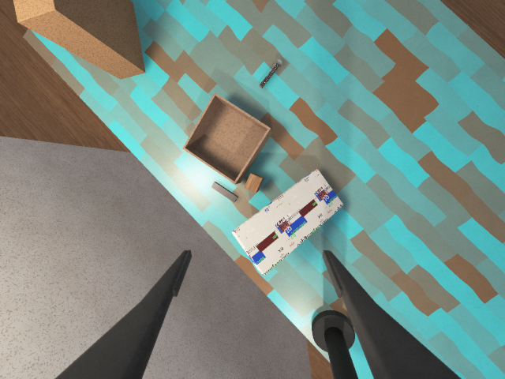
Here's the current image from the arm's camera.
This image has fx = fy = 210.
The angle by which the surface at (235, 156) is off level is 0°.
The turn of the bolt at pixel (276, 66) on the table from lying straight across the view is 50°.
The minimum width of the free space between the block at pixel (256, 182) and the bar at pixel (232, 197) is 0.033 m.
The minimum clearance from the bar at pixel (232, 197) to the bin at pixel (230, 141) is 0.030 m.
